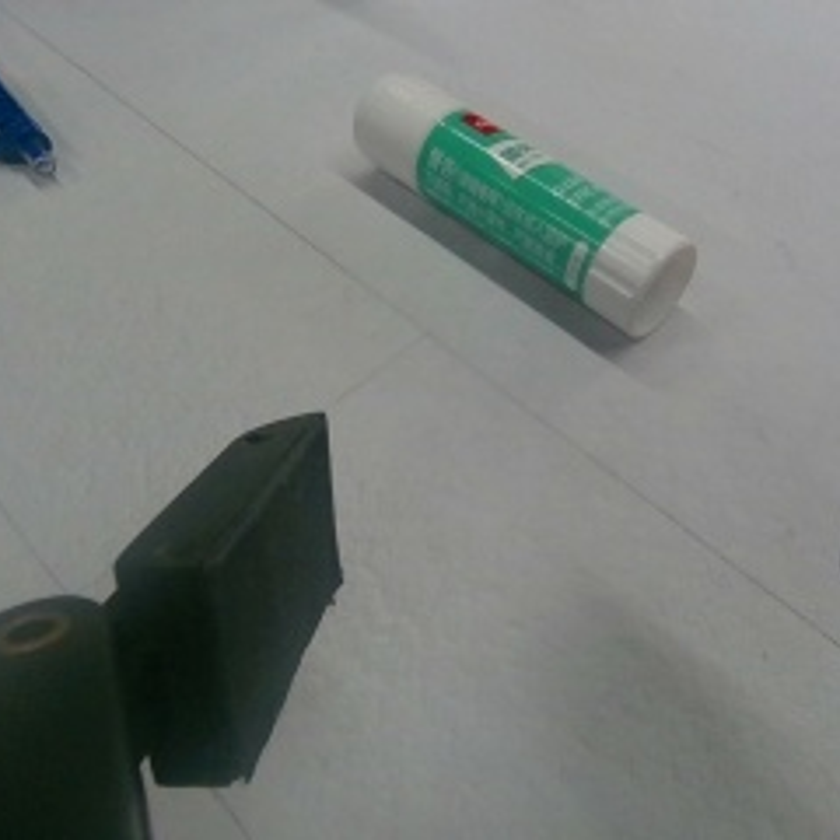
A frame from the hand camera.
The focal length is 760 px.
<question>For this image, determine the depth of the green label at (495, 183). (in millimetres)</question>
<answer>182 mm</answer>
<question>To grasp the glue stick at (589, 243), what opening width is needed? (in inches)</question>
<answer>0.9 in</answer>
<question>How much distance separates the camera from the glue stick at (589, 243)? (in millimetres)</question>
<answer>171 mm</answer>
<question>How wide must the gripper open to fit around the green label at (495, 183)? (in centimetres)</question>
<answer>2.3 cm</answer>
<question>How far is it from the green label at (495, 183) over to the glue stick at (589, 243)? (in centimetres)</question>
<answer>2.9 cm</answer>
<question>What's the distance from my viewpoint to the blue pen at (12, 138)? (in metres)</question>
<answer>0.212 m</answer>
